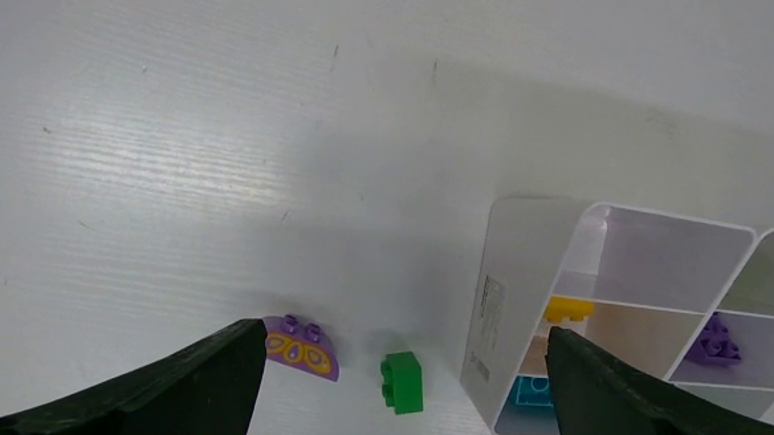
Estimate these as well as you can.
If you number the objects in this photo along a horizontal line so that the yellow lego located at column 575, row 310 gets a smaller number than the lime-green lego located at column 399, row 368, do you start counting from the left or right? Answer: right
Between saying the yellow lego located at column 575, row 310 is on the photo's right and saying it is on the photo's left, which is the mistake, the second or the first? Answer: the second
